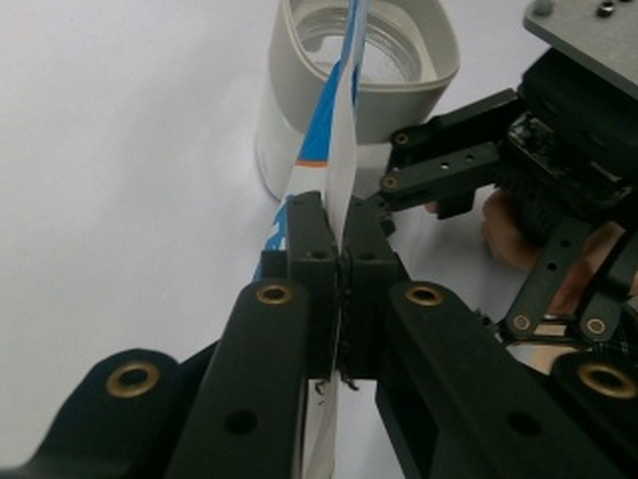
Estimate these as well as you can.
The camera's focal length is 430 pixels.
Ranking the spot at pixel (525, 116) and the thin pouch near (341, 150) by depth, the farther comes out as the spot at pixel (525, 116).
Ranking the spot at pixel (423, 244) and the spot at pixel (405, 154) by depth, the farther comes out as the spot at pixel (423, 244).
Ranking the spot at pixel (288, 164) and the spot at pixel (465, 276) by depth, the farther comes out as the spot at pixel (465, 276).
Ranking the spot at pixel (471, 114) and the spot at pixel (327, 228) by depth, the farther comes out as the spot at pixel (471, 114).
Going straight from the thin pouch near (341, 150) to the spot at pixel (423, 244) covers 18.1 cm.
